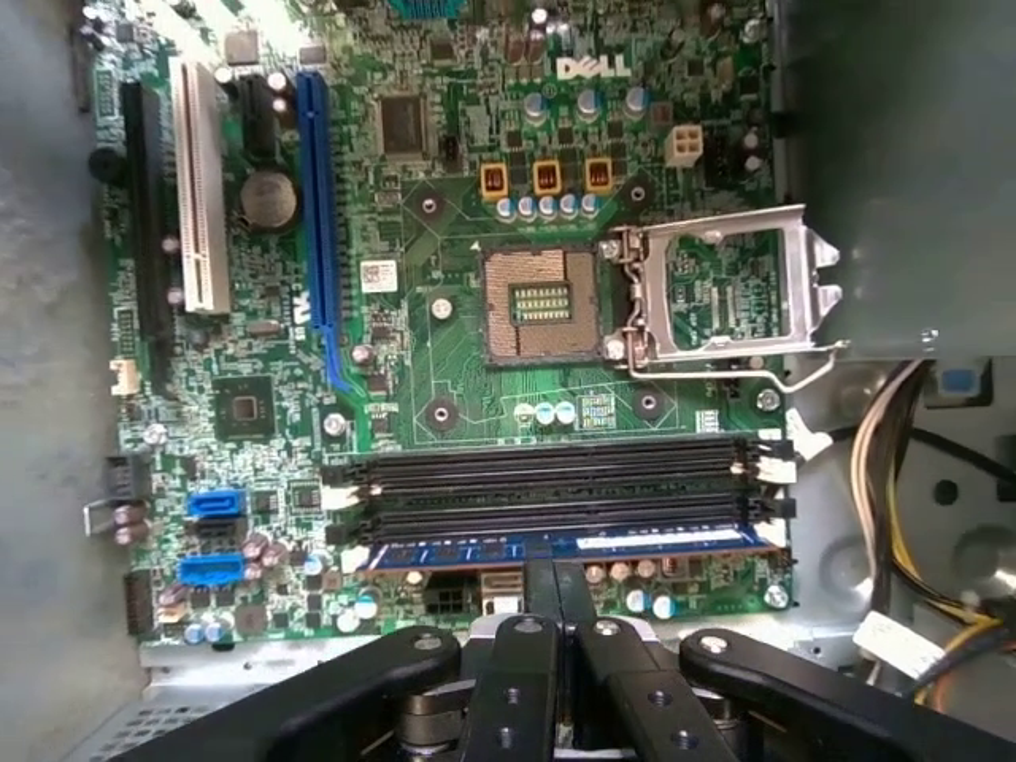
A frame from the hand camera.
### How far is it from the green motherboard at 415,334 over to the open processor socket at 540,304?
Roughly 4.7 centimeters in a straight line.

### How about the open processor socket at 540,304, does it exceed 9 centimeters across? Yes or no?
no

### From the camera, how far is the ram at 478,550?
Close to 21.4 centimeters.

